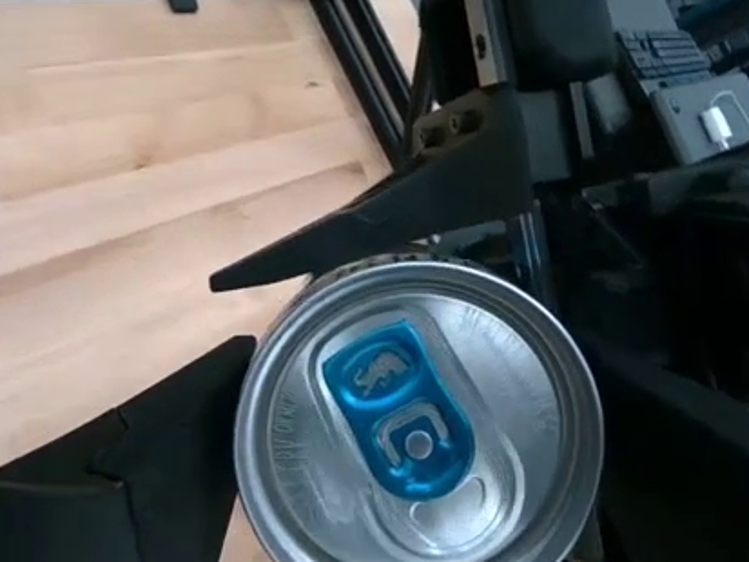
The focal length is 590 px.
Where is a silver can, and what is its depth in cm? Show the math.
Location: (418, 425)
Edge pixels: (238, 416), (601, 416)
Size in the image = 601 − 238 = 363 px
Real size ≈ 5.1 cm
Distance from the camera = focal length × real size ÷ size in the image = 590 × 5.1 ÷ 363 = 8.3 cm
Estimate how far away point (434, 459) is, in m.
0.08
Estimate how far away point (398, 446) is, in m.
0.08
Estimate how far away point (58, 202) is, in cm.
41.1
